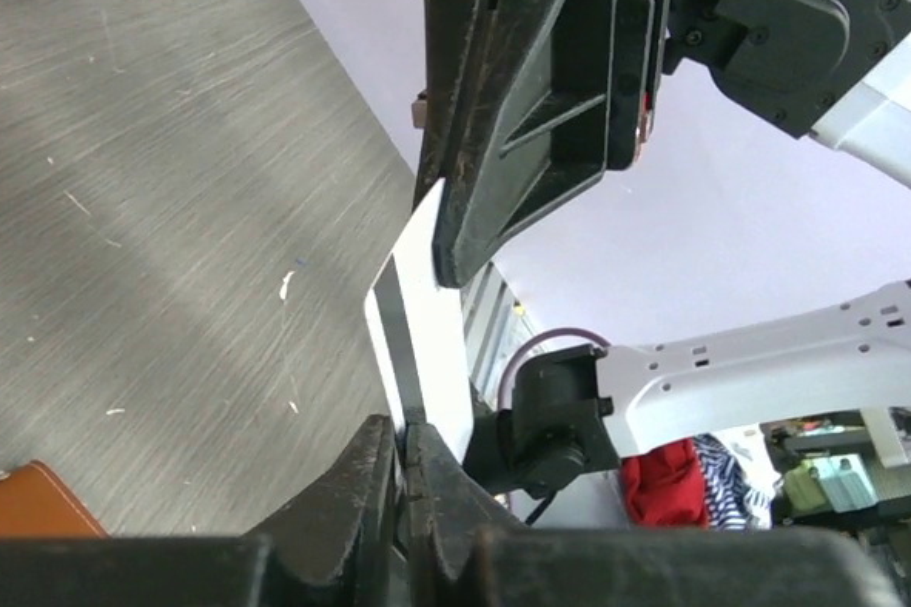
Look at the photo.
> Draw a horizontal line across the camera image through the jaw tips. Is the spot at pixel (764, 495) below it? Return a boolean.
true
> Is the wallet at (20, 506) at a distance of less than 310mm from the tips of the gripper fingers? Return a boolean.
true
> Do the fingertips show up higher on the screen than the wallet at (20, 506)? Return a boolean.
true
